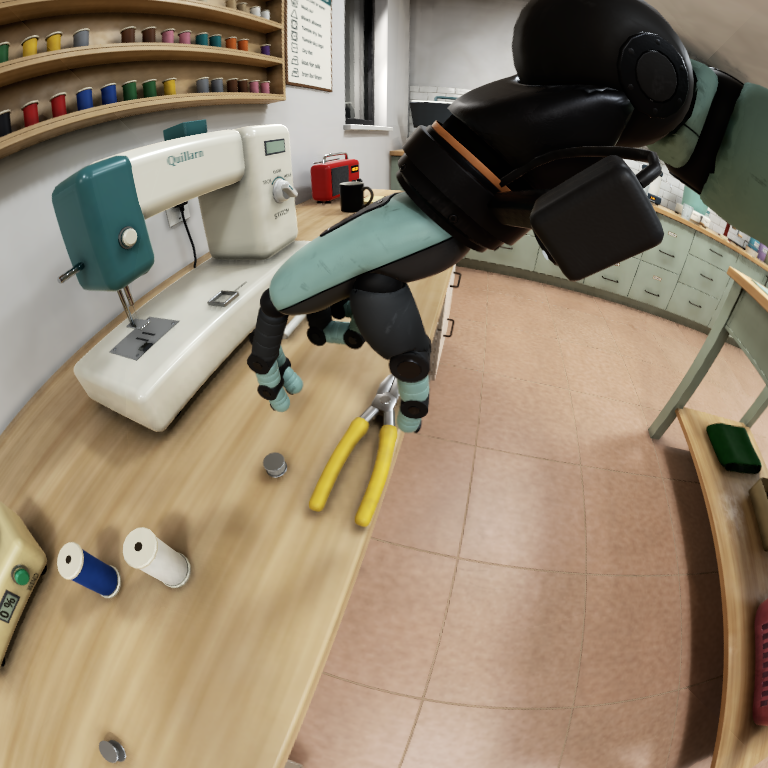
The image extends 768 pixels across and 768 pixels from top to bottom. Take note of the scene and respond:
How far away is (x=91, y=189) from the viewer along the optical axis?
6.83 inches

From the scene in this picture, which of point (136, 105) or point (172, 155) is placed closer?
point (172, 155)

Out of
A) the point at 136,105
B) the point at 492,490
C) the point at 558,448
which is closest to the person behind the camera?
the point at 136,105

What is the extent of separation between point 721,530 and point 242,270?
156.5 centimetres

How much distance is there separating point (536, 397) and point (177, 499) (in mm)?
1478

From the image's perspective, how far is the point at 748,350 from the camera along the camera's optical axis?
0.622 metres

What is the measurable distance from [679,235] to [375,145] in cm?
231.3

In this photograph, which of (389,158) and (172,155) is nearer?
(172,155)

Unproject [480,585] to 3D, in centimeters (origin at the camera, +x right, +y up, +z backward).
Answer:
(29.2, -60.9, -83.8)

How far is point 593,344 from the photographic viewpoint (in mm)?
1757

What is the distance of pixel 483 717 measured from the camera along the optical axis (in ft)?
1.736

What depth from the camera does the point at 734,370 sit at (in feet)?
5.347

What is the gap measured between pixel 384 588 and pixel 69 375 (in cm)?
94.2

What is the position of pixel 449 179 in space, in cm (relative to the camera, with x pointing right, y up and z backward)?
(2.3, 7.1, -9.7)

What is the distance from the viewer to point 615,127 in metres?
0.063

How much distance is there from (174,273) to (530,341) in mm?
1737

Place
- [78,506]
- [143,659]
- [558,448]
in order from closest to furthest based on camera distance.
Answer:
[143,659]
[78,506]
[558,448]

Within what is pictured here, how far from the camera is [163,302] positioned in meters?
0.395

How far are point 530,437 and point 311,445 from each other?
1172 millimetres

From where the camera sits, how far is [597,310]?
6.859ft

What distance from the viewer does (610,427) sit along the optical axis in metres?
1.277

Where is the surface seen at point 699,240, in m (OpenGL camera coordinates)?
(2.429, 1.105, -1.521)

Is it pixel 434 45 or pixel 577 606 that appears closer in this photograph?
pixel 577 606
